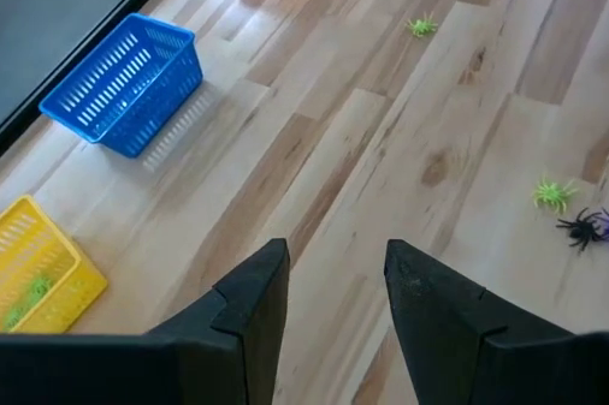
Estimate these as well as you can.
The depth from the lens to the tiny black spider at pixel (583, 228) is 27.9 centimeters.
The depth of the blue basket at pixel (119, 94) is 46.7 centimeters.
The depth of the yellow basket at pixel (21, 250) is 36.6 centimeters.
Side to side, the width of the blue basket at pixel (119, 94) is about 16.6 centimeters.
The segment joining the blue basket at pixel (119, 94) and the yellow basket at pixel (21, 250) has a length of 20.6 centimeters.
